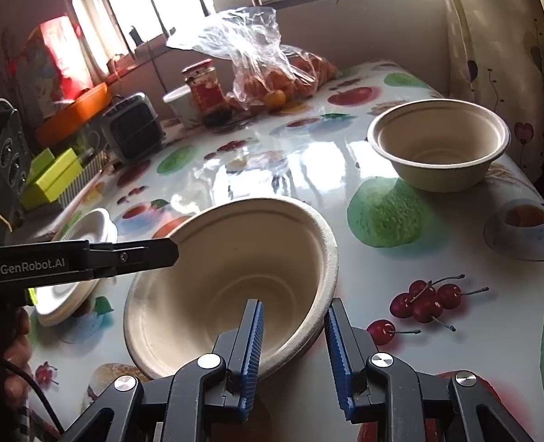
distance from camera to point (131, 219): 0.370 m
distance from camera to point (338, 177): 0.284 m
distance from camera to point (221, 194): 0.333 m
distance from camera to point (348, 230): 0.226 m
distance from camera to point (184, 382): 0.067 m
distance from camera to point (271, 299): 0.181 m
